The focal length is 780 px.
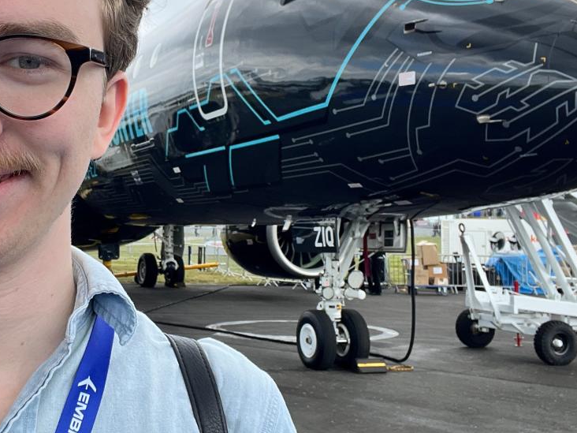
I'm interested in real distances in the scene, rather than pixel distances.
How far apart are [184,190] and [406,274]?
17109mm

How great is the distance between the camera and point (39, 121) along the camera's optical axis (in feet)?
3.62

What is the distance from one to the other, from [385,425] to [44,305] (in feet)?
14.6

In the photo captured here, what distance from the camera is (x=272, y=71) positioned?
5570 millimetres

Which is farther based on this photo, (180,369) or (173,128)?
(173,128)

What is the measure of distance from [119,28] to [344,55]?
3.99 m

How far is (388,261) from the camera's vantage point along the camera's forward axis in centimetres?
2709

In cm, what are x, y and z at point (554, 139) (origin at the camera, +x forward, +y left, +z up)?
(461, -155, 45)

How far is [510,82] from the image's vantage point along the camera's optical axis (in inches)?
179

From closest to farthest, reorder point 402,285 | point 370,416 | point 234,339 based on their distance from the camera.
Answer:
point 370,416
point 234,339
point 402,285

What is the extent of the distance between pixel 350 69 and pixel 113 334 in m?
4.08

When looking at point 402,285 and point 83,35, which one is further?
point 402,285

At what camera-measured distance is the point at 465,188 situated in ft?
17.0

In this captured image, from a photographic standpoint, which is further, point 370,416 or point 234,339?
point 234,339

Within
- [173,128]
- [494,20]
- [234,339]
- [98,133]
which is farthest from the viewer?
[234,339]

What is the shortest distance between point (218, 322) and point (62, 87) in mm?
10576

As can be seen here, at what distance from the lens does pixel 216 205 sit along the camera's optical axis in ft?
22.4

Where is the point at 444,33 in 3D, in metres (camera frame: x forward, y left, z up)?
(4.79, -0.95, 1.12)

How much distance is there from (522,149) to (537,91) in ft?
1.22

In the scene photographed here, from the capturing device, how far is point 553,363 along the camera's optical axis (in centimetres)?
825

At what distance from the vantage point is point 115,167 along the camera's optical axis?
801 cm

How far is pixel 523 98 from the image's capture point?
451cm

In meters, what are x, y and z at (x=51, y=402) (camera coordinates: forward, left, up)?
(1.15, 0.35, -0.27)
